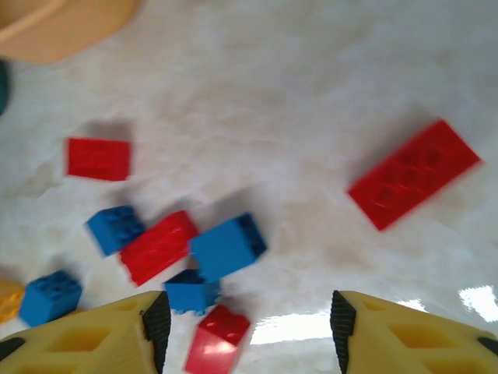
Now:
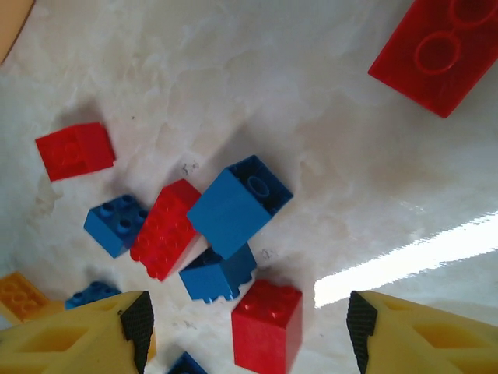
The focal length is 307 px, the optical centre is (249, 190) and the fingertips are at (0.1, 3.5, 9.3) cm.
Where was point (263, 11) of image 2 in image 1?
[288, 121]
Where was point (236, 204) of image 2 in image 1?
[232, 244]
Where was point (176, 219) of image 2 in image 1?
[173, 240]
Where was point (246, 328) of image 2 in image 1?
[205, 341]
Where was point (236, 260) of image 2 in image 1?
[212, 285]
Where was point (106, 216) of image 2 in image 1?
[111, 220]
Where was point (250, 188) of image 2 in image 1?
[246, 237]
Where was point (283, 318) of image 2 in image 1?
[236, 339]
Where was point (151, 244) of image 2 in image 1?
[142, 253]
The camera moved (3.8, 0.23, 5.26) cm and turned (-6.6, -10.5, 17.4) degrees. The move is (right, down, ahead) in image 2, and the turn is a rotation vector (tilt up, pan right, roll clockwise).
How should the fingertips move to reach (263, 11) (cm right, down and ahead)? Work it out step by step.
Same point in image 1: (288, 121)
Lens distortion: small
Without the rotation = (288, 121) rotated by (6.6, 10.5, -17.4) degrees = (319, 62)
Parallax in x = 319 - 263 = 56 px
Pixels from centre = 319 - 249 = 70 px
Depth = (focal length * move right - pixels from centre * move ahead) / parallax = (307 * 3.8 - 70 * 5.26) / 56 = (1166.6 - 368.2) / 56 = 798.4 / 56 = 14.3 cm
Right of the camera = (x - centre x) * depth / focal length = (263 - 249) * 14.3 / 307 = 0.7 cm
Down from the camera = (y - centre y) * depth / focal length = (11 - 190) * 14.3 / 307 = -8.3 cm
From the fingertips = (right, down, depth) - fingertips = (0.7, -8.3, 14.3) - (0.1, 3.5, 9.3) = (0.6, -11.8, 5.0) cm
Is that point where the fingertips would close? no
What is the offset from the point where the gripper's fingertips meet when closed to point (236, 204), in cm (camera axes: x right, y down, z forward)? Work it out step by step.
Same point in image 1: (232, 244)
Lens distortion: small
Without the rotation = (232, 244) rotated by (6.6, 10.5, -17.4) degrees = (299, 203)
Parallax in x = 299 - 236 = 63 px
Pixels from centre = 299 - 249 = 50 px
Depth = (focal length * move right - pixels from centre * move ahead) / parallax = (307 * 3.8 - 50 * 5.26) / 63 = (1166.6 - 263) / 63 = 903.6 / 63 = 14.3 cm
Right of the camera = (x - centre x) * depth / focal length = (236 - 249) * 14.3 / 307 = -0.6 cm
Down from the camera = (y - centre y) * depth / focal length = (204 - 190) * 14.3 / 307 = 0.7 cm
From the fingertips = (right, down, depth) - fingertips = (-0.6, 0.7, 14.3) - (0.1, 3.5, 9.3) = (-0.7, -2.8, 5.0) cm
Is that point where the fingertips would close? no
